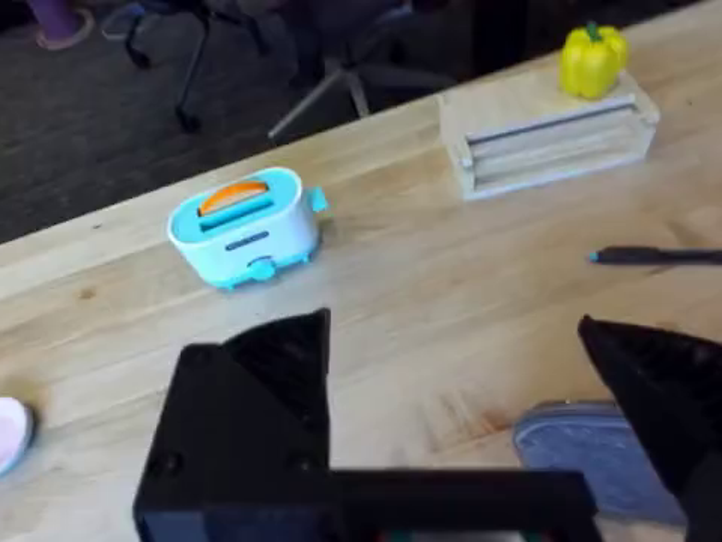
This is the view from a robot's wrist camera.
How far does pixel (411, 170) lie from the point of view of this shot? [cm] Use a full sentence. Pixel (411, 170) sits 59.1cm from the camera.
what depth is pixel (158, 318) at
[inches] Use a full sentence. From where the picture was taken, pixel (158, 318) is about 22.1in away.
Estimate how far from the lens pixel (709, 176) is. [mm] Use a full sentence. The distance between the lens and pixel (709, 176) is 527mm.
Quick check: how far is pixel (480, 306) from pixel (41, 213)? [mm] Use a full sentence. The segment joining pixel (480, 306) and pixel (41, 213) has a length of 1916mm.
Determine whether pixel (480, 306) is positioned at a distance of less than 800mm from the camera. yes
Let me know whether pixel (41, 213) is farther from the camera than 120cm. yes
